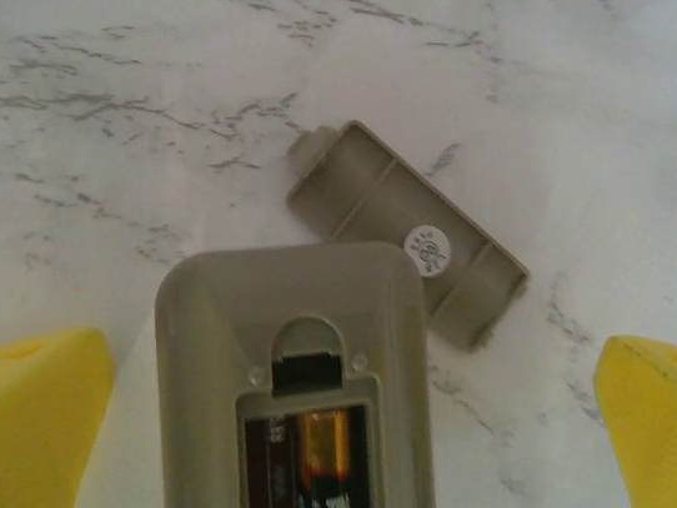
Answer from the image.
The left/right displacement of the tan battery cover located at <376, 209> relative to the tool tip is 0.5 centimeters to the right.
The left/right displacement of the seated battery located at <322, 448> relative to the tool tip is 0.5 centimeters to the left.
For the fingertips to be even with the tan battery cover located at <376, 209>, the arm must advance 2.5 centimeters.
From the hand camera's perspective, the tan battery cover located at <376, 209> is offset from the gripper centerline by 1.9 centimeters up.
The seated battery located at <322, 448> lies at roughly 8.3 centimeters from the camera.
